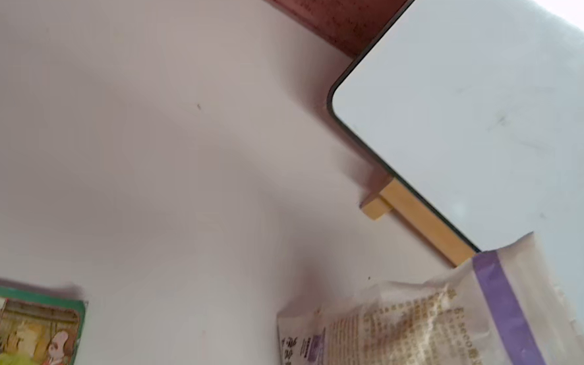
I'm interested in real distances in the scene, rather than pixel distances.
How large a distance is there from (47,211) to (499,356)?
0.298 m

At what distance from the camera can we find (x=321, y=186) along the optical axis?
47.0 centimetres

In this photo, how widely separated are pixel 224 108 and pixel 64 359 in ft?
0.835

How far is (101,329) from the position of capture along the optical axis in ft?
0.996

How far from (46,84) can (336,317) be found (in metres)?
0.289

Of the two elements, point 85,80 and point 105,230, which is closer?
point 105,230

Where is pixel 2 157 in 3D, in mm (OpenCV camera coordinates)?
(-217, -17, 308)

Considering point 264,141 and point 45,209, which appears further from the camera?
point 264,141

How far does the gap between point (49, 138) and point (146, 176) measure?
0.083 m

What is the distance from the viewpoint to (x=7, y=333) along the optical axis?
266 millimetres

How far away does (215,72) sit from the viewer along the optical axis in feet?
1.499

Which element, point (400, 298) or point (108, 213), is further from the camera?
point (108, 213)

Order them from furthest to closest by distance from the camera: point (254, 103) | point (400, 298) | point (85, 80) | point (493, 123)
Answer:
point (254, 103)
point (493, 123)
point (85, 80)
point (400, 298)

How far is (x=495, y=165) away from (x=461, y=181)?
0.104 ft

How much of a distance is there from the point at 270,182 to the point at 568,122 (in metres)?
0.266

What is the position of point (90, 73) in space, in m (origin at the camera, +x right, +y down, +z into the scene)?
(-0.183, -0.093, 0.375)

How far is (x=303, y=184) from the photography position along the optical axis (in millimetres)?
459

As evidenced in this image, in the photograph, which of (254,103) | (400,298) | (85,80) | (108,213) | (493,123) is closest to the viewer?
(400,298)

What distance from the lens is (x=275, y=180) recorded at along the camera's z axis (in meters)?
0.441

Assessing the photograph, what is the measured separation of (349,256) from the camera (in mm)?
452

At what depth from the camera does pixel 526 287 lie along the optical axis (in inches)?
9.76

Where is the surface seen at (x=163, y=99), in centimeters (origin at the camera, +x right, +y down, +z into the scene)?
(-12.4, -7.5, 40.7)

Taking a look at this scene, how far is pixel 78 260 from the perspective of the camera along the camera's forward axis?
0.311 m
